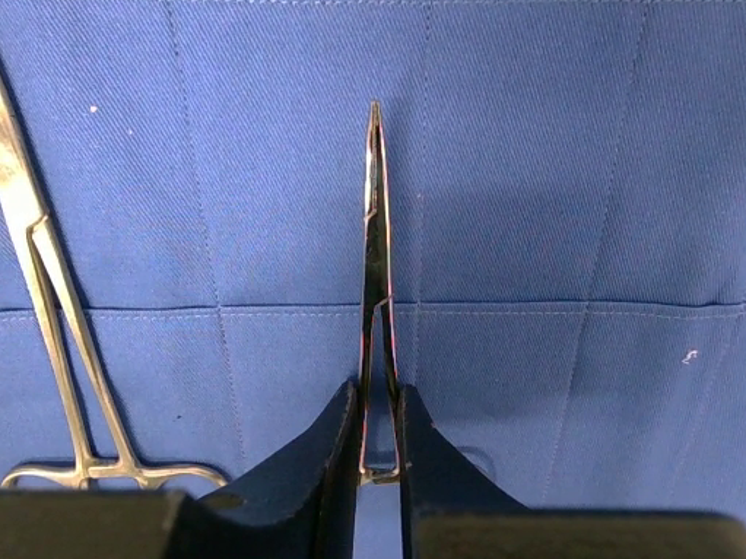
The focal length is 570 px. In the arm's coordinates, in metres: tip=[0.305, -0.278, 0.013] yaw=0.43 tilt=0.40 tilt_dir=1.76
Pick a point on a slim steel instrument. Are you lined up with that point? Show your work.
Slim steel instrument: pixel (374, 221)
Going straight down, the gripper lands at: (381, 393)
Error right in the image ≈ 0.000 m
Error up in the image ≈ 0.047 m
Image right, in the arm's axes = (cos(yaw), sin(yaw)) = (cos(0.43), sin(0.43)) = (0.909, 0.417)
Image up, in the arm's axes = (-sin(yaw), cos(yaw)) = (-0.417, 0.909)
Move = error right × image right + error up × image up = 0.000 × (0.909, 0.417) + 0.047 × (-0.417, 0.909) = (-0.020, 0.043) m
Target = tip + move = (0.305, -0.278) + (-0.020, 0.043) = (0.285, -0.235) m
Length of the move = √((-0.020)² + 0.043²) = 0.047 m
Lined up (within 0.02 m)? 0.047 ≥ 0.02, so no
